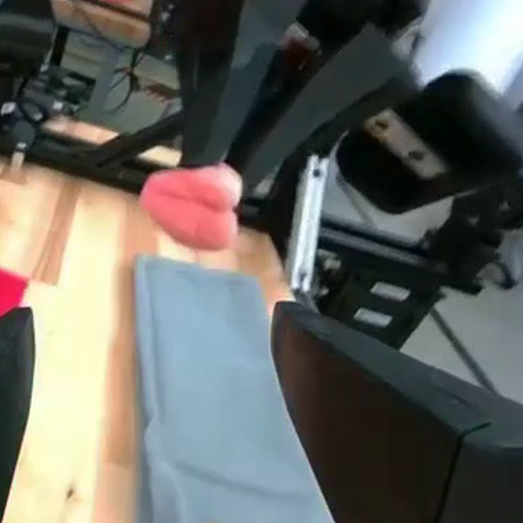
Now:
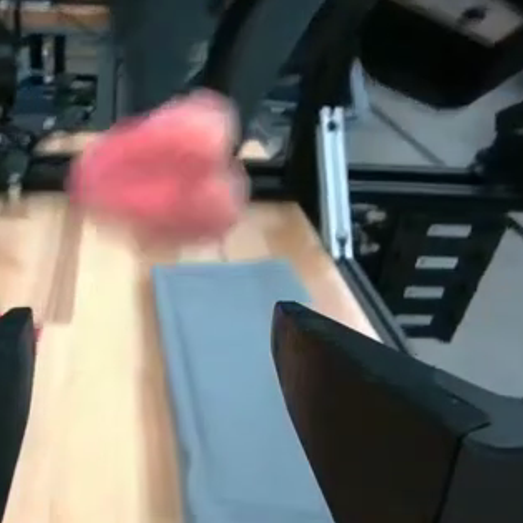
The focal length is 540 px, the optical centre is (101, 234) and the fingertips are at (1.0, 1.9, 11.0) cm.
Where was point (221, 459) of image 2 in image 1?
[176, 426]
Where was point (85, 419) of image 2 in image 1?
[59, 369]
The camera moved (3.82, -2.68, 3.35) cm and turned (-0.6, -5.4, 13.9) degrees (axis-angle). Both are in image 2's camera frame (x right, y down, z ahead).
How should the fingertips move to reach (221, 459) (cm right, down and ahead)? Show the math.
Match in image 1: (176, 426)
Lens distortion: small
With the camera's turn undone = (176, 426) rotated by (0.6, 5.4, -13.9) degrees = (272, 394)
Shift in y = 394 - 459 = -65 px
Pixels from centre = 394 - 234 = 160 px
Depth = (focal length * move down - pixels from centre * move ahead) / shift = (540 * (-2.68) - 160 * 3.35) / (-65) = (-1447.2 - 536) / (-65) = -1983.2 / (-65) = 30.5 cm
Right of the camera = (x - centre x) * depth / focal length = (221 - 101) * 30.5 / 540 = 6.8 cm
Down from the camera = (y - centre y) * depth / focal length = (459 - 234) * 30.5 / 540 = 12.7 cm
Offset = (right, down, depth) - fingertips = (6.8, 12.7, 30.5) - (1.0, 1.9, 11.0) = (5.8, 10.8, 19.5) cm
Would closing now pinch that exact spot? no
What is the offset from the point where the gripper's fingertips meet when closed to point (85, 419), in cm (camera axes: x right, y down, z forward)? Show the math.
Match in image 1: (59, 369)
Lens distortion: small
With the camera's turn undone = (59, 369) rotated by (0.6, 5.4, -13.9) degrees = (142, 363)
Shift in x = 142 - 85 = 57 px
Pixels from centre = 142 - 101 = 41 px
Depth = (focal length * move right - pixels from centre * move ahead) / shift = (540 * 3.82 - 41 * 3.35) / 57 = (2062.8 - 137.35) / 57 = 1925.45 / 57 = 33.8 cm
Right of the camera = (x - centre x) * depth / focal length = (85 - 101) * 33.8 / 540 = -1.0 cm
Down from the camera = (y - centre y) * depth / focal length = (419 - 234) * 33.8 / 540 = 11.6 cm
Offset = (right, down, depth) - fingertips = (-1.0, 11.6, 33.8) - (1.0, 1.9, 11.0) = (-2.0, 9.7, 22.8) cm
Would closing now pinch that exact spot? no
